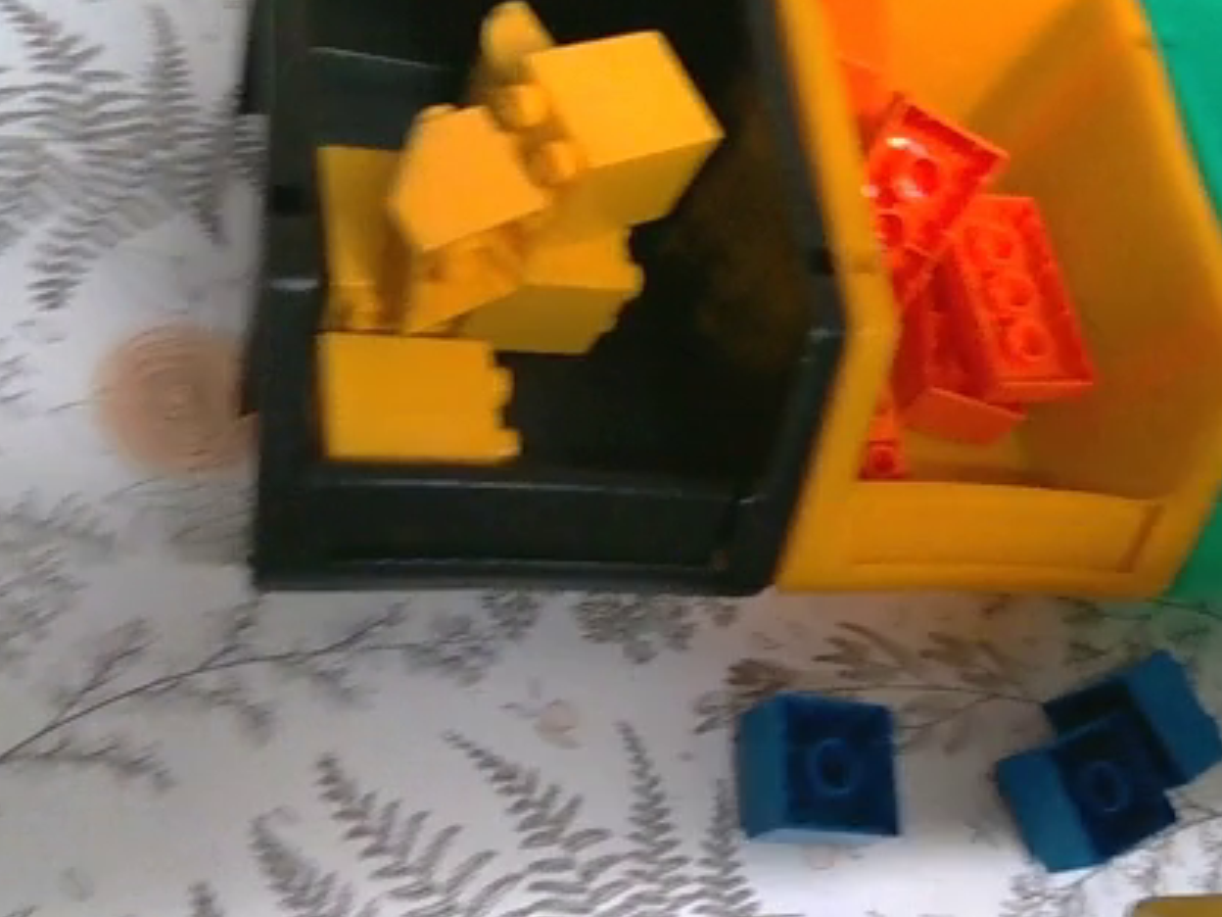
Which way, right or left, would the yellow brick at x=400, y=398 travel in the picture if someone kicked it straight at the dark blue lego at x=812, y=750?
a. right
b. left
a.
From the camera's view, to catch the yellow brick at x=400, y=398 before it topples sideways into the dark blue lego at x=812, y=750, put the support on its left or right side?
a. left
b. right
b.
